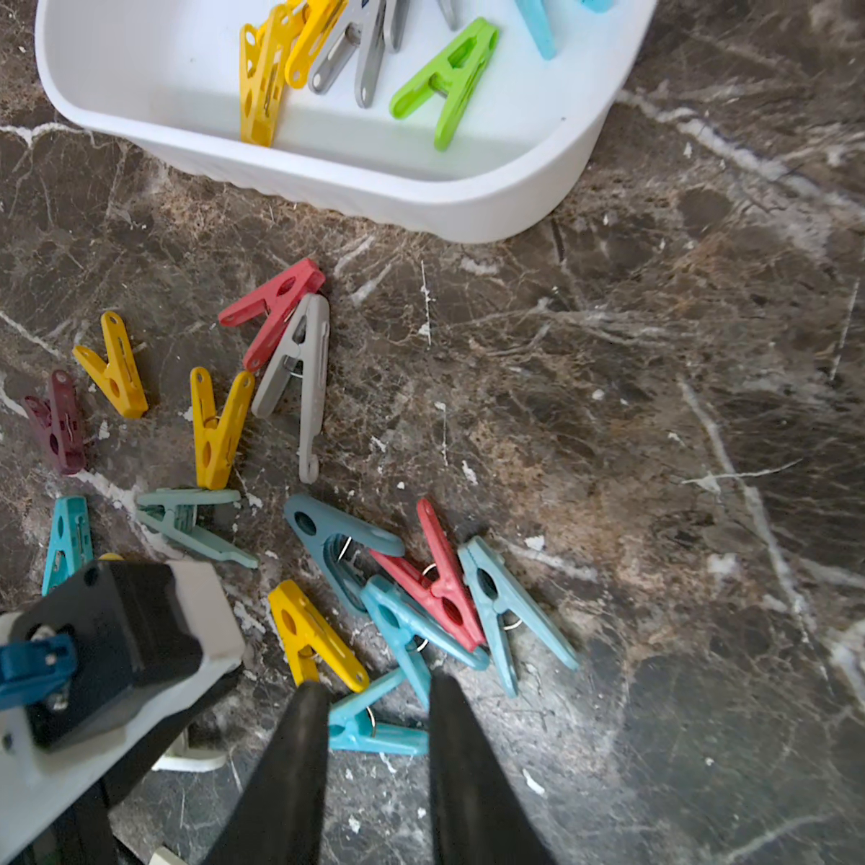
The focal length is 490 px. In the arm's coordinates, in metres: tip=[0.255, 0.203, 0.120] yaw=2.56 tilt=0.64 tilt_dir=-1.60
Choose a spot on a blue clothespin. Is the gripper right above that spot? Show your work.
Blue clothespin: at (500, 596)
Spot straight below the gripper: (471, 590)
Error right in the image ≈ 0.011 m
Error up in the image ≈ -0.001 m
Image right, in the arm's axes = (cos(yaw), sin(yaw)) = (cos(2.56), sin(2.56)) = (-0.836, 0.549)
Image up, in the arm's axes = (-sin(yaw), cos(yaw)) = (-0.549, -0.836)
Move = error right · image right + error up · image up = 0.011 · (-0.836, 0.549) + (-0.001) · (-0.549, -0.836) = (-0.009, 0.007) m
Target = tip + move = (0.255, 0.203) + (-0.009, 0.007) = (0.246, 0.210) m
Distance to move = √((-0.009)² + 0.007²) = 0.011 m
Lined up (within 0.02 m)? 0.011 < 0.02, so yes
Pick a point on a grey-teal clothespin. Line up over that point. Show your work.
Grey-teal clothespin: at (303, 352)
Spot straight below the gripper: (471, 590)
Error right in the image ≈ -0.072 m
Error up in the image ≈ 0.090 m
Image right, in the arm's axes = (cos(yaw), sin(yaw)) = (cos(2.56), sin(2.56)) = (-0.836, 0.549)
Image up, in the arm's axes = (-sin(yaw), cos(yaw)) = (-0.549, -0.836)
Move = error right · image right + error up · image up = -0.072 · (-0.836, 0.549) + 0.090 · (-0.549, -0.836) = (0.011, -0.115) m
Target = tip + move = (0.255, 0.203) + (0.011, -0.115) = (0.266, 0.088) m
Distance to move = √(0.011² + (-0.115)²) = 0.116 m
Lined up before moving (within 0.02 m)? 0.116 ≥ 0.02, so no
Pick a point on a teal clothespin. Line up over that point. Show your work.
Teal clothespin: at (169, 509)
Spot straight below the gripper: (471, 590)
Error right in the image ≈ -0.147 m
Error up in the image ≈ 0.023 m
Image right, in the arm's axes = (cos(yaw), sin(yaw)) = (cos(2.56), sin(2.56)) = (-0.836, 0.549)
Image up, in the arm's axes = (-sin(yaw), cos(yaw)) = (-0.549, -0.836)
Move = error right · image right + error up · image up = -0.147 · (-0.836, 0.549) + 0.023 · (-0.549, -0.836) = (0.110, -0.100) m
Target = tip + move = (0.255, 0.203) + (0.110, -0.100) = (0.365, 0.103) m
Distance to move = √(0.110² + (-0.100)²) = 0.149 m
Lined up before moving (within 0.02 m)? 0.149 ≥ 0.02, so no
